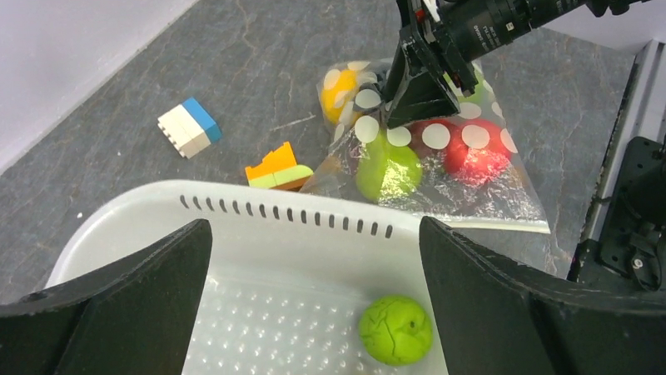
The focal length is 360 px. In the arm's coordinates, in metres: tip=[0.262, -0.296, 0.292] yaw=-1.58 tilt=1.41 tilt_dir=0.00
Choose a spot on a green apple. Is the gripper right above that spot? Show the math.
Green apple: at (390, 168)
Spot straight below the gripper: (334, 327)
Gap right in the image ~ 0.067 m
Gap up in the image ~ 0.146 m
Image right, in the arm's axes = (cos(yaw), sin(yaw)) = (cos(-1.58), sin(-1.58)) = (-0.009, -1.000)
Image up, in the arm's axes = (-sin(yaw), cos(yaw)) = (1.000, -0.009)
Move = gap right * image right + gap up * image up = 0.067 * (-0.009, -1.000) + 0.146 * (1.000, -0.009) = (0.145, -0.068) m
New position = tip + move = (0.262, -0.296) + (0.145, -0.068) = (0.407, -0.364) m
Distance to move = sqrt(0.145**2 + (-0.068)**2) = 0.160 m
Lined up (within 0.02 m)? 0.160 >= 0.02, so no
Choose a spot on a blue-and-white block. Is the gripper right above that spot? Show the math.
Blue-and-white block: at (189, 127)
Spot straight below the gripper: (334, 327)
Gap right in the image ~ -0.187 m
Gap up in the image ~ 0.251 m
Image right, in the arm's axes = (cos(yaw), sin(yaw)) = (cos(-1.58), sin(-1.58)) = (-0.009, -1.000)
Image up, in the arm's axes = (-sin(yaw), cos(yaw)) = (1.000, -0.009)
Move = gap right * image right + gap up * image up = -0.187 * (-0.009, -1.000) + 0.251 * (1.000, -0.009) = (0.253, 0.185) m
New position = tip + move = (0.262, -0.296) + (0.253, 0.185) = (0.515, -0.111) m
Distance to move = sqrt(0.253**2 + 0.185**2) = 0.313 m
Lined up (within 0.02 m)? 0.313 >= 0.02, so no
